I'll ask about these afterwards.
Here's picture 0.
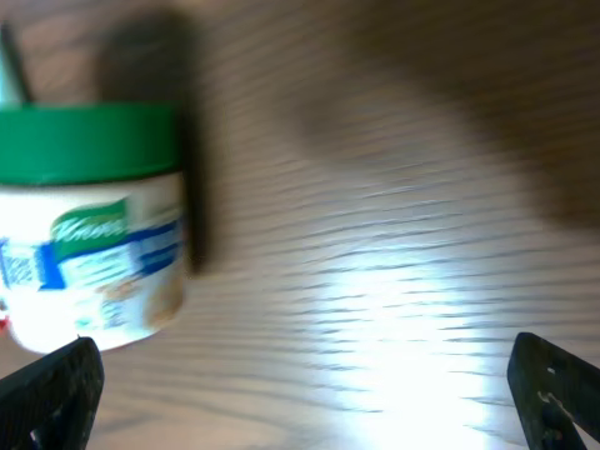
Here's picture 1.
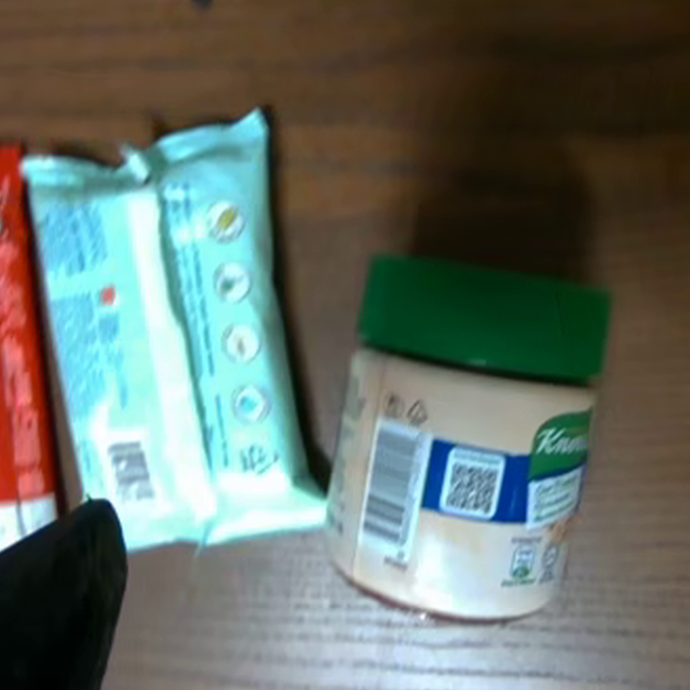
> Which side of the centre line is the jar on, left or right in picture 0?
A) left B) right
A)
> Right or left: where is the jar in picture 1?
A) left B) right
B)
